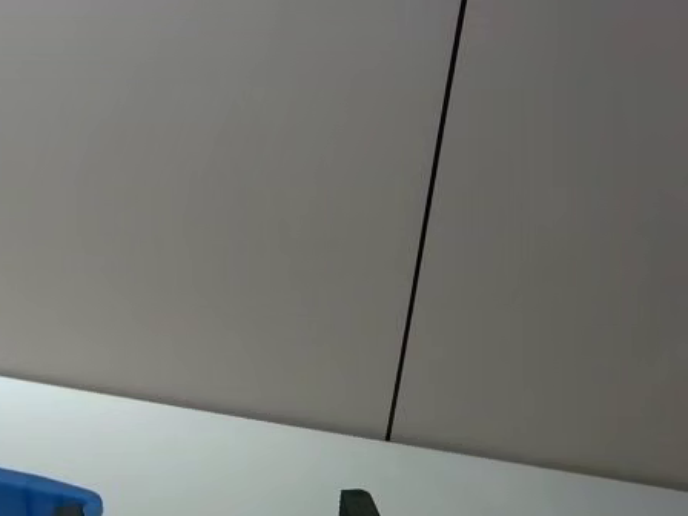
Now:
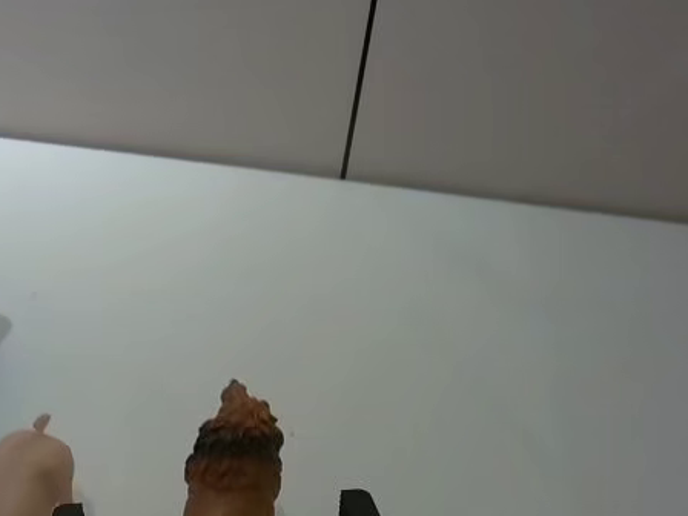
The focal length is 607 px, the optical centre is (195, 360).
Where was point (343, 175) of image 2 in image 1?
[388, 437]
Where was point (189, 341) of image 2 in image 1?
out of view
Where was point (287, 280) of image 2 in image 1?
out of view
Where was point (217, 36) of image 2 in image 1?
[281, 325]
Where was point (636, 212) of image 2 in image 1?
[653, 479]
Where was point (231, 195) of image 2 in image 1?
[294, 454]
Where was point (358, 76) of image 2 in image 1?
[399, 359]
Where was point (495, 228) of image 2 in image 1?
[530, 492]
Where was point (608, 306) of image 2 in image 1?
out of view
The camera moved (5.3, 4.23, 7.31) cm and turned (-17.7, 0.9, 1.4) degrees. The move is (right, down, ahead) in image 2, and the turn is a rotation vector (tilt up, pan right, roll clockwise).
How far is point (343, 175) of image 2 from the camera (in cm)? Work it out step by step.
Match in image 1: (388, 437)
Lens distortion: small
Without the rotation = (388, 437) rotated by (17.7, -0.9, -1.4) degrees = (379, 243)
Disparity in y = 243 − 175 = 68 px
Pixels from centre = 243 − 360 = -117 px
Depth = (focal length × move down − pixels from centre × move ahead) / disparity = (607 × 4.23 − (-117) × 7.31) / 68 = (2567.61 − (-855.27)) / 68 = 3422.88 / 68 = 50.3 cm
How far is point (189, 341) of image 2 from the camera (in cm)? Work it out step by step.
Match in image 1: out of view, so can't triangulate
Estimated depth ≈ 34.5 cm
